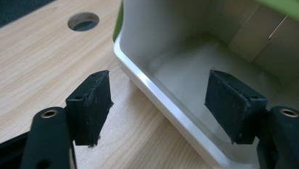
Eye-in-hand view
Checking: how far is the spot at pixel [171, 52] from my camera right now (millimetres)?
217 millimetres
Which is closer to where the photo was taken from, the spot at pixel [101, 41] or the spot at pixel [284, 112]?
The spot at pixel [284, 112]
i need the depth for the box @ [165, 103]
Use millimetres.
110 millimetres
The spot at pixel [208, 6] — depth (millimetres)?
212 millimetres
